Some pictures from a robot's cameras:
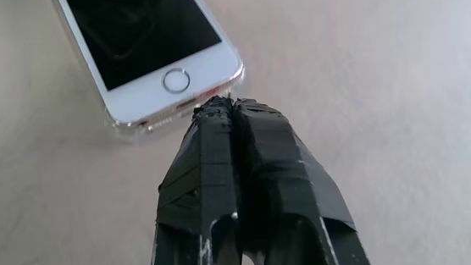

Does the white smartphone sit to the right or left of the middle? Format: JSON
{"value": "left"}
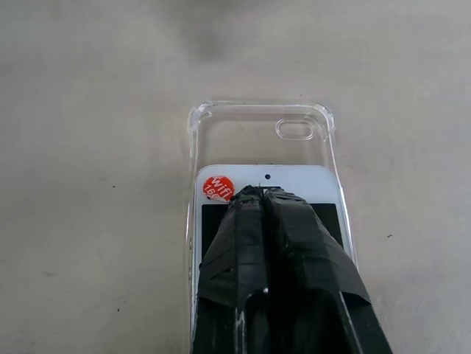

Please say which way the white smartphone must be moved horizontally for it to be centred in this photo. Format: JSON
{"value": "left"}
